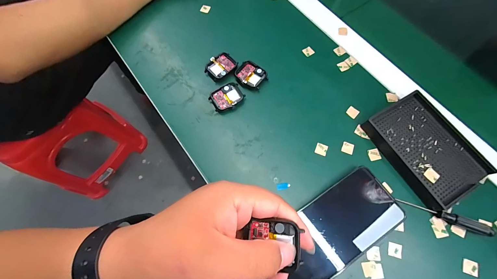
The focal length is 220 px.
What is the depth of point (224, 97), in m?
0.322
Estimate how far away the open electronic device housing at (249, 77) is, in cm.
33.7
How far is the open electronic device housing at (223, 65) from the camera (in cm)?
34.4
